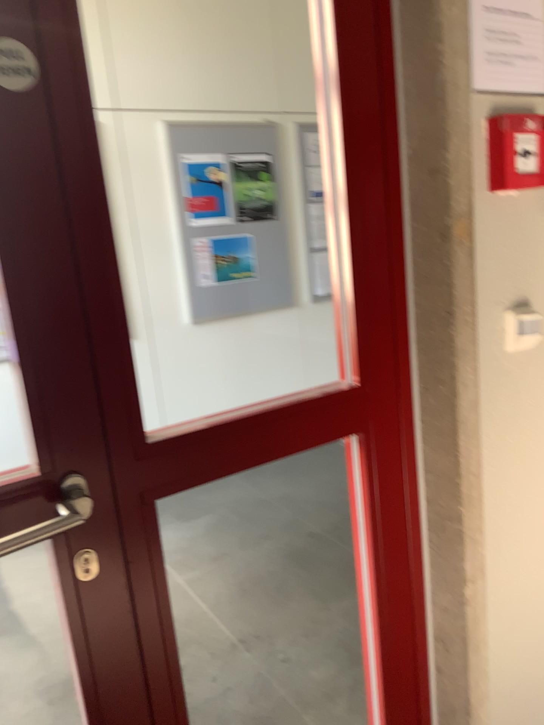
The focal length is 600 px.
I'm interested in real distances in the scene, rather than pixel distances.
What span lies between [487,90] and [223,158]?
2873 mm

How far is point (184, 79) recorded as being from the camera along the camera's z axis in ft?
11.8

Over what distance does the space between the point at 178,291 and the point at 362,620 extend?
9.19 ft

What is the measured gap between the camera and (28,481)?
82cm

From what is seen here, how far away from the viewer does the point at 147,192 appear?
3.56 metres

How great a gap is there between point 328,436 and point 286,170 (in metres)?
3.31

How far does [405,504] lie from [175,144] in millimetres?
2998

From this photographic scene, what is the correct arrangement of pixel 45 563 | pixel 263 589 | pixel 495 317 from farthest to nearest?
1. pixel 45 563
2. pixel 263 589
3. pixel 495 317

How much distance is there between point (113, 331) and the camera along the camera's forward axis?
837 millimetres

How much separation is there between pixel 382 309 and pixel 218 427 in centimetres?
38

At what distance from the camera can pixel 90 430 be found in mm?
836

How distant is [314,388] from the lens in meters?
1.04

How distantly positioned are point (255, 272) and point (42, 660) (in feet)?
8.57

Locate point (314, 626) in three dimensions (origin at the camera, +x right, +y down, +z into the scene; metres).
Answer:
(0.15, 0.95, 2.14)

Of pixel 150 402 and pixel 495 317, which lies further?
pixel 150 402

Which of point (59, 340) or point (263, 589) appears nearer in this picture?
point (59, 340)

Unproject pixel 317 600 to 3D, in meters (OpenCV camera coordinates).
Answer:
(0.17, 0.91, 2.28)

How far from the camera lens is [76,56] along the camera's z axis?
77cm

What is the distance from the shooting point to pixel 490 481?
1.27 meters

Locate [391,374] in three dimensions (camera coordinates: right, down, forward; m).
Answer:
(0.22, 0.03, 1.14)

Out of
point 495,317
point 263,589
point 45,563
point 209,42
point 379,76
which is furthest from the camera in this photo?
point 209,42

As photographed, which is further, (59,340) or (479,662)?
(479,662)

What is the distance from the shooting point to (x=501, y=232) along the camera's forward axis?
3.85 feet
